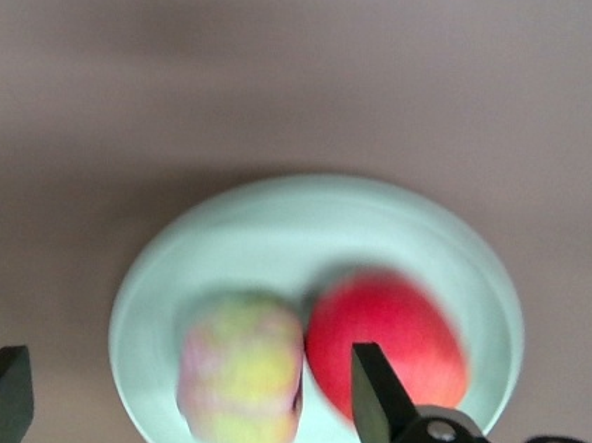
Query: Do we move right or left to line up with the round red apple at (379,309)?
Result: Right
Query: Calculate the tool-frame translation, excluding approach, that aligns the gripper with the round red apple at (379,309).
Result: 8.5 centimeters to the right and 2.4 centimeters down
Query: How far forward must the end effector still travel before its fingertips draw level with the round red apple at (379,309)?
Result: 9.4 centimeters
